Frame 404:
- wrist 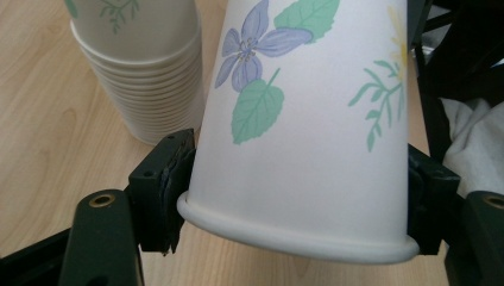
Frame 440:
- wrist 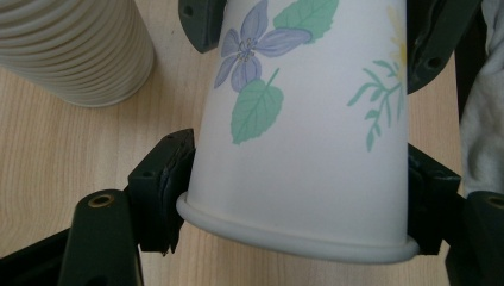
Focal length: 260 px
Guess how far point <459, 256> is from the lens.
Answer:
6.7 cm.
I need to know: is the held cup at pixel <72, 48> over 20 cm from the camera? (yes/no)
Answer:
No.
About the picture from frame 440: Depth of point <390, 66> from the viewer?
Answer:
6.3 cm.
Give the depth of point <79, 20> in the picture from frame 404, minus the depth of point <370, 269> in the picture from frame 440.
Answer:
-4.6 cm.
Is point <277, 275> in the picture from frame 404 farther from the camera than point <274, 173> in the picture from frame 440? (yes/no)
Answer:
Yes.
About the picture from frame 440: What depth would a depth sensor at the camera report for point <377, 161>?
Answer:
6.1 cm.
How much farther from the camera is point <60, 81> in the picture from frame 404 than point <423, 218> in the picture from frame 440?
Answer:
16.9 cm.
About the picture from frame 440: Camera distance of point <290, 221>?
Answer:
5.8 cm.
